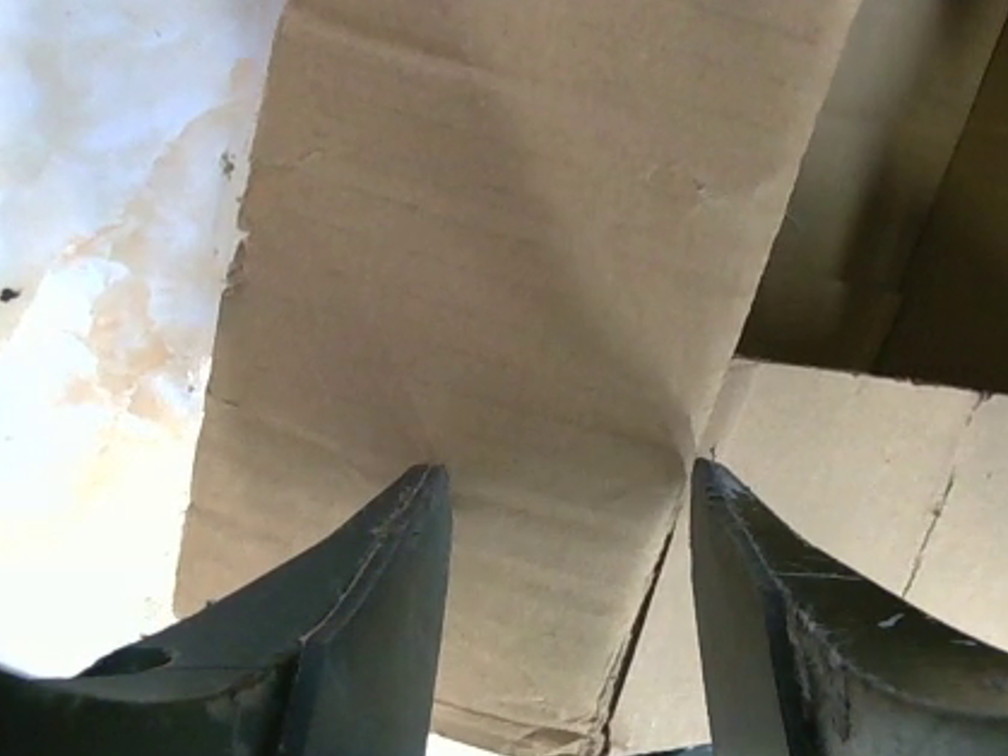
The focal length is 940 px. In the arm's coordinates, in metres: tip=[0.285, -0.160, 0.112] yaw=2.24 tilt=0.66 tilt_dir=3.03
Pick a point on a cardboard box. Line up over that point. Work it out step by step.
Cardboard box: pixel (573, 6)
Where the gripper would land: (565, 487)
Offset right in the image ≈ 0.007 m
Offset up in the image ≈ 0.071 m
Image right, in the arm's axes = (cos(yaw), sin(yaw)) = (cos(2.24), sin(2.24)) = (-0.620, 0.784)
Image up, in the arm's axes = (-sin(yaw), cos(yaw)) = (-0.784, -0.620)
Move = offset right * image right + offset up * image up = 0.007 * (-0.620, 0.784) + 0.071 * (-0.784, -0.620) = (-0.060, -0.039) m
Target = tip + move = (0.285, -0.160) + (-0.060, -0.039) = (0.225, -0.199) m
Distance to move = sqrt((-0.060)^2 + (-0.039)^2) = 0.072 m
Already lined up (within 0.02 m)? 0.072 >= 0.02, so no
